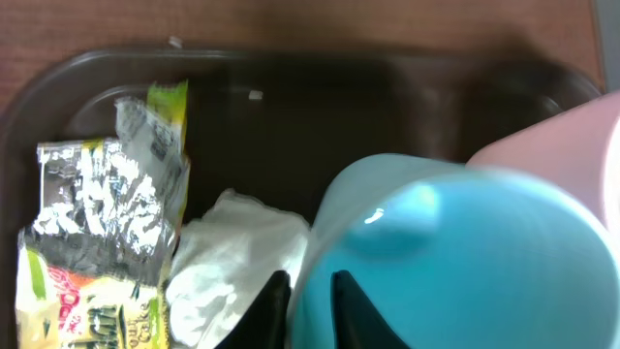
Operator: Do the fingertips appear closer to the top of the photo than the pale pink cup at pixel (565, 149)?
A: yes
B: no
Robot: B
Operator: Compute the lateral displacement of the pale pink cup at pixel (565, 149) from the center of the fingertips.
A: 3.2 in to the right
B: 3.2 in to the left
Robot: A
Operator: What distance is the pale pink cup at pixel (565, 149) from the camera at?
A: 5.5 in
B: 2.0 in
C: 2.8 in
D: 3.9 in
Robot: D
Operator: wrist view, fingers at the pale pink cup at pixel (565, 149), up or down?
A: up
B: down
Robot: A
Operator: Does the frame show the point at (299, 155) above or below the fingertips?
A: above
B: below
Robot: A
